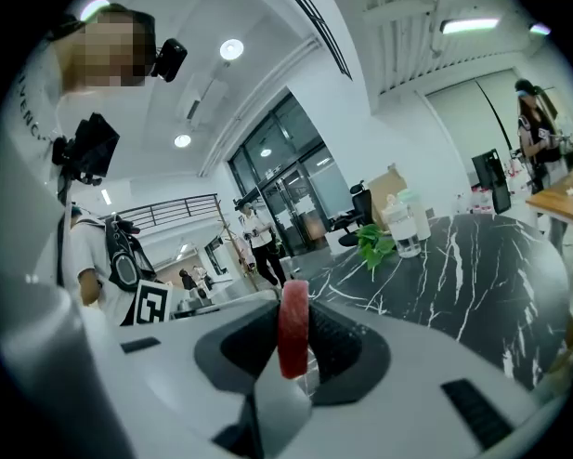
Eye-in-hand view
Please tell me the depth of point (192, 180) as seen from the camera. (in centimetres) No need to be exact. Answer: 474 centimetres
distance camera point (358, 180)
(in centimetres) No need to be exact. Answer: 269 centimetres
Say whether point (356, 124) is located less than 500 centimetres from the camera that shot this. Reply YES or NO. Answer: YES
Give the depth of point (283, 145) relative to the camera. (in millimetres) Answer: 3703 millimetres
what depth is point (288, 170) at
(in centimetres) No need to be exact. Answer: 377 centimetres
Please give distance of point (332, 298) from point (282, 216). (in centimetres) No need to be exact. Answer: 391 centimetres
